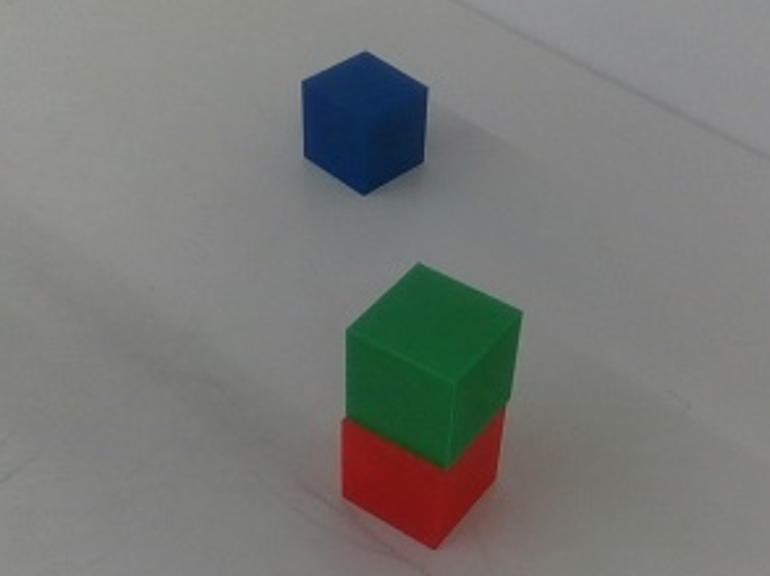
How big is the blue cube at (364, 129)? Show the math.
Real size ≈ 8.2 cm
Opposite edges: (364, 53), (364, 192)
Apparent size = 192 − 53 = 139 px
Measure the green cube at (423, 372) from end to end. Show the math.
Real size ≈ 7.0 cm
Opposite edges: (390, 440), (467, 286)
Apparent size = √((467 − 390)² + (440 − 286)²) = 172 px
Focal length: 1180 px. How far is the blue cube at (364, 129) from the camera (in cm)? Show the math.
Distance = focal length × real size ÷ apparent size = 1180 × 8.2 ÷ 139 = 69.6 cm
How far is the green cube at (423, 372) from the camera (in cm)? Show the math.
Distance = focal length × real size ÷ apparent size = 1180 × 7.0 ÷ 172 = 48.0 cm
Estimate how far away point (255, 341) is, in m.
0.606
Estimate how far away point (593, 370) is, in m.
0.609
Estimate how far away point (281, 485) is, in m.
0.542
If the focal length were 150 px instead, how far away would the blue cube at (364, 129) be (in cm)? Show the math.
Distance = focal length × real size ÷ apparent size = 150 × 8.2 ÷ 139 = 8.8 cm
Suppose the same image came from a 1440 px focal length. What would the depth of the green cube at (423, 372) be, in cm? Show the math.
Distance = focal length × real size ÷ apparent size = 1440 × 7.0 ÷ 172 = 58.6 cm
